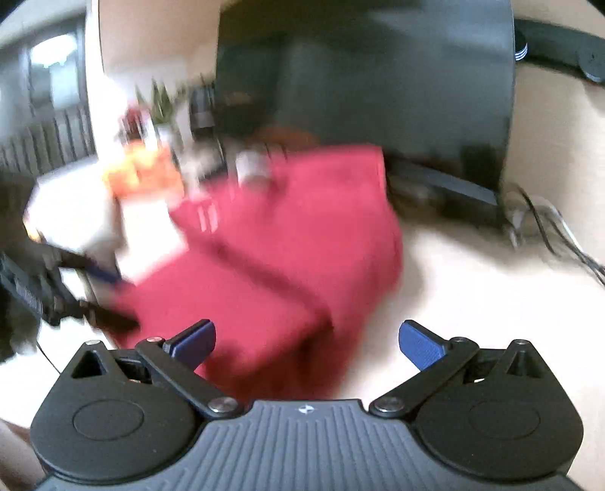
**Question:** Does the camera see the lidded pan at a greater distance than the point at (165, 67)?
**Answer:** I can't tell, because I don't see any lidded pan.

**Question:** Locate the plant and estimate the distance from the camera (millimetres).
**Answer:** (159, 110), 976 mm

